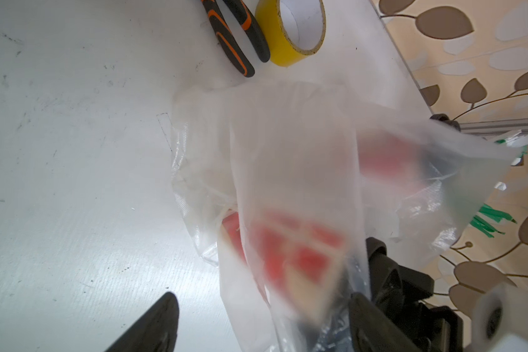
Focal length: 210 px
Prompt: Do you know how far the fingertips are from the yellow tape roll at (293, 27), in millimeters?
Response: Roughly 360 mm.

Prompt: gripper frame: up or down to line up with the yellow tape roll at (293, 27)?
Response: Up.

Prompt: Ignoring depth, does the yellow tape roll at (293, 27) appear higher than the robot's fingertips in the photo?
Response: Yes.

